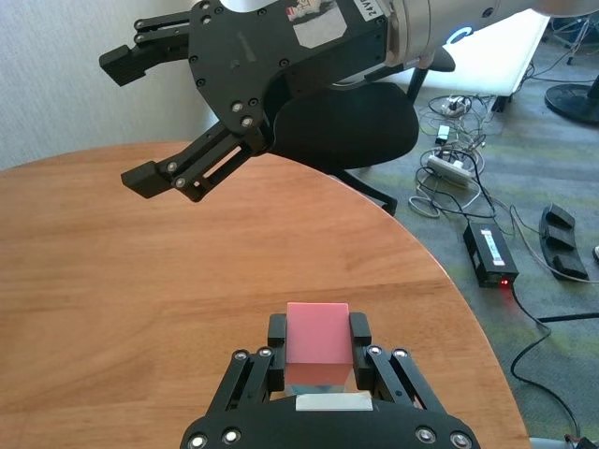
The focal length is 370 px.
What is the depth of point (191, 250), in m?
0.33
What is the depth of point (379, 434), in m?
0.10
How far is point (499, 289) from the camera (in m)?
1.18
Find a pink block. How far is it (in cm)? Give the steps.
Location: (319, 340)
Opposite edges: (319, 303), (319, 384)
Size in the image = 384 - 303 = 81 px
Actual size ≈ 3.9 cm
Depth = focal length · actual size / size in the image = 370 · 3.9 / 81 = 17.8 cm
